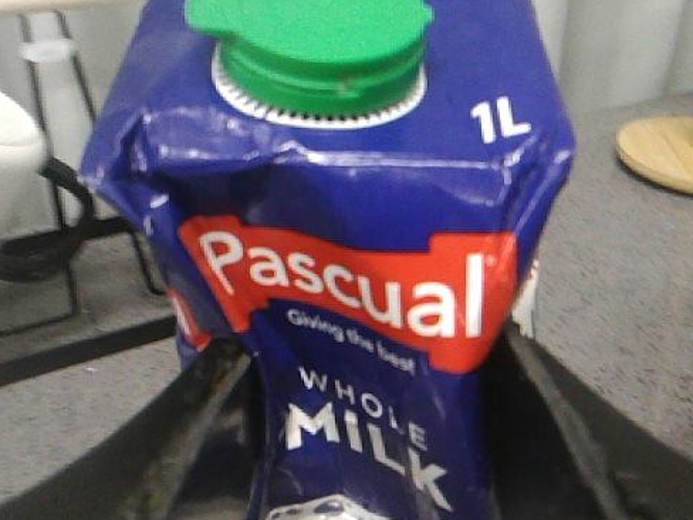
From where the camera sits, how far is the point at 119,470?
7.4 cm

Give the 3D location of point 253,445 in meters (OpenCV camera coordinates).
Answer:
(-0.014, 0.028, 0.108)

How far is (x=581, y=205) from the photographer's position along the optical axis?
1.597 feet

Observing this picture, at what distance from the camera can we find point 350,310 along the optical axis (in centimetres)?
10.1

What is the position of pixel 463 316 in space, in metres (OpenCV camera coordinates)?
(0.016, 0.008, 0.094)

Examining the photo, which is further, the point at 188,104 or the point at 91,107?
the point at 91,107

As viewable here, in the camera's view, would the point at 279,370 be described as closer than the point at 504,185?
No

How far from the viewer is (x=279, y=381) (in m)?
0.116

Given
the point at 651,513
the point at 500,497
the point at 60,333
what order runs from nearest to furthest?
the point at 651,513 < the point at 500,497 < the point at 60,333

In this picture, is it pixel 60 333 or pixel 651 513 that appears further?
pixel 60 333

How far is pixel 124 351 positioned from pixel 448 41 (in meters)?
0.314

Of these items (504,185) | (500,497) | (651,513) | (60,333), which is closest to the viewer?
(651,513)

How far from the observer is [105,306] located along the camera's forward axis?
0.394m

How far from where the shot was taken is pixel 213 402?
8.9cm

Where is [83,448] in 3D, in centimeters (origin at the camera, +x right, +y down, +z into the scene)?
(-11.7, 8.3, 32.1)

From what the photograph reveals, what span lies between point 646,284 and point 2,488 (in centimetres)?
34.8

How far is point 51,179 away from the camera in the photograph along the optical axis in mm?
338

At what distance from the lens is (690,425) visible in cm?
31.9

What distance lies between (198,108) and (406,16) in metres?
0.030

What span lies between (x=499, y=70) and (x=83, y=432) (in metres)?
0.292

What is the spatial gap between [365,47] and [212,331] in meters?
0.051

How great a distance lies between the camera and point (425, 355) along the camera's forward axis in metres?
0.100

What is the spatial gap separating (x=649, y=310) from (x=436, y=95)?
1.121 ft
